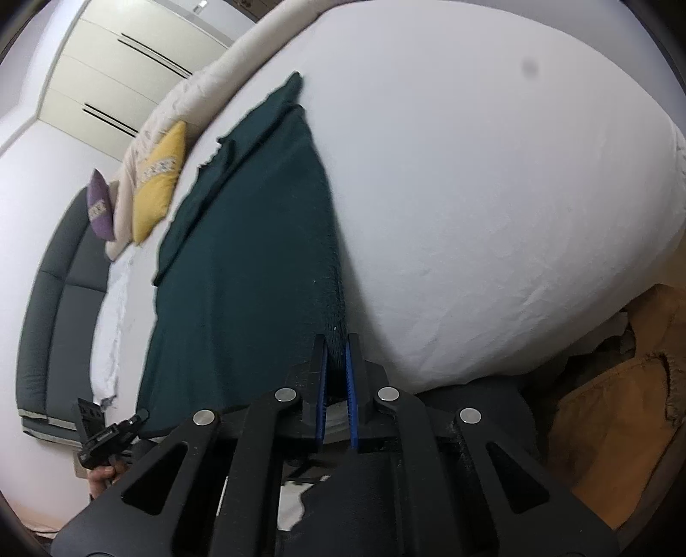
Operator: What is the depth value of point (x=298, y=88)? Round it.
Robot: 0.34m
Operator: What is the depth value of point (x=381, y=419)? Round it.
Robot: 0.07m
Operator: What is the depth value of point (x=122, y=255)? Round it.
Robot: 1.15m
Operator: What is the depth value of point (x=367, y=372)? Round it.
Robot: 0.09m
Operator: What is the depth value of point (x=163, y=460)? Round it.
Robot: 0.04m
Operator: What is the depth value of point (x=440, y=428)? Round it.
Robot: 0.06m
